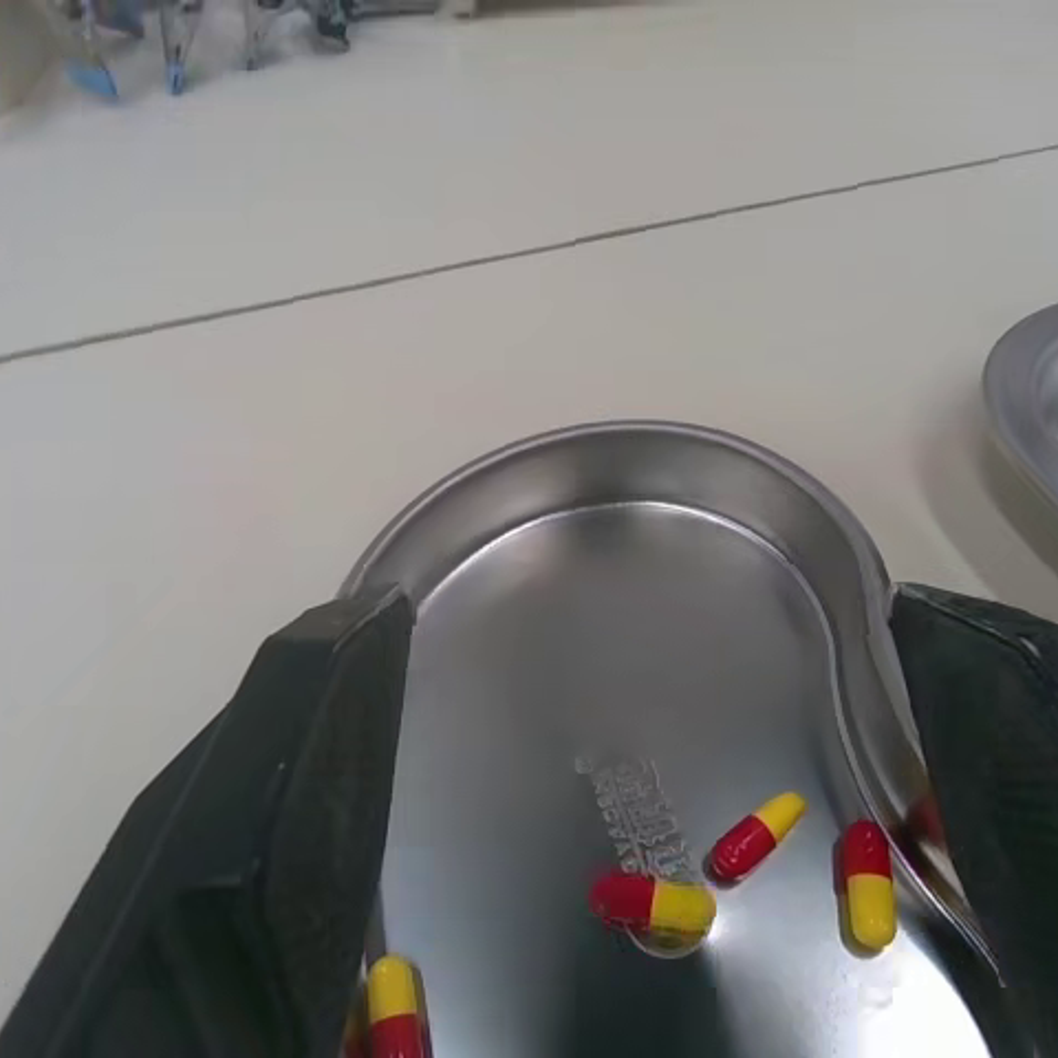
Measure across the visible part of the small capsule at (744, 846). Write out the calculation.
Physical size: about 2.1 cm
Edges: (713, 878), (797, 794)
Apparent size = sqrt((797 - 713)^2 + (878 - 794)^2) = 119 px
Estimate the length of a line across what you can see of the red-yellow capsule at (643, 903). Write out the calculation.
Physical size: about 2.1 cm
Edges: (592, 893), (713, 918)
Apparent size = sqrt((713 - 592)^2 + (918 - 893)^2) = 124 px
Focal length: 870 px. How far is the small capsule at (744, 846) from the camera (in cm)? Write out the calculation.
Distance = focal length * physical size / apparent size = 870 * 2.1 / 119 = 15.4 cm
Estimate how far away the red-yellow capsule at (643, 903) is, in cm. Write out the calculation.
Distance = focal length * physical size / apparent size = 870 * 2.1 / 124 = 14.7 cm
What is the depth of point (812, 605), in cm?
18.1
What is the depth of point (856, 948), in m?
0.14
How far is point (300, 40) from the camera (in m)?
0.46
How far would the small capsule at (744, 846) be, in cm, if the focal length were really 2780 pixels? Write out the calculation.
Distance = focal length * physical size / apparent size = 2780 * 2.1 / 119 = 49.1 cm
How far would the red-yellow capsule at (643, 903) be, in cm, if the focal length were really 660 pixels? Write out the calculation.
Distance = focal length * physical size / apparent size = 660 * 2.1 / 124 = 11.2 cm
